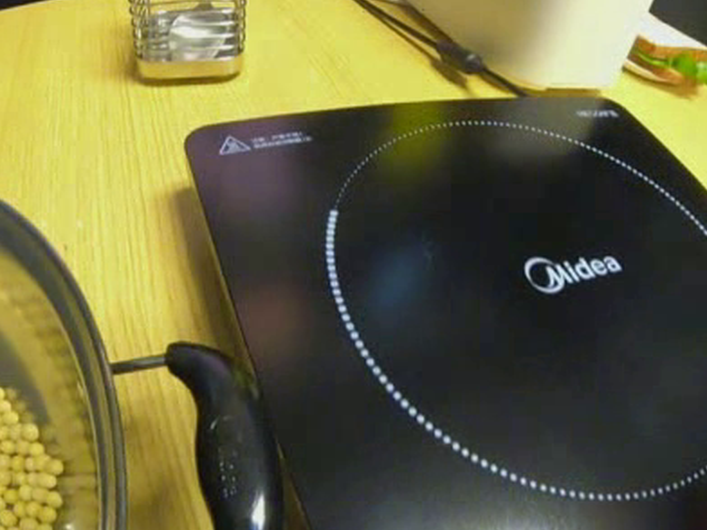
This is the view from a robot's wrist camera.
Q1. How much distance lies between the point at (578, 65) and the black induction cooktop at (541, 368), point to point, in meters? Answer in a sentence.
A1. The point at (578, 65) and the black induction cooktop at (541, 368) sit about 0.29 meters from each other.

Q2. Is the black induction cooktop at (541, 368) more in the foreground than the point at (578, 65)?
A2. Yes

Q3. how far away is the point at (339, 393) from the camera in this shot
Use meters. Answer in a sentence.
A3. Measured from the camera, the point at (339, 393) is 0.17 meters away.

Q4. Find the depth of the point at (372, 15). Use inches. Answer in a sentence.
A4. The point at (372, 15) sits 19 inches from the camera.

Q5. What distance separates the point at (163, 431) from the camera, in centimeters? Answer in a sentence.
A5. The point at (163, 431) lies at roughly 20 centimeters from the camera.

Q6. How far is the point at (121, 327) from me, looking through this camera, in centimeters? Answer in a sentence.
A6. The camera is separated from the point at (121, 327) by 23 centimeters.

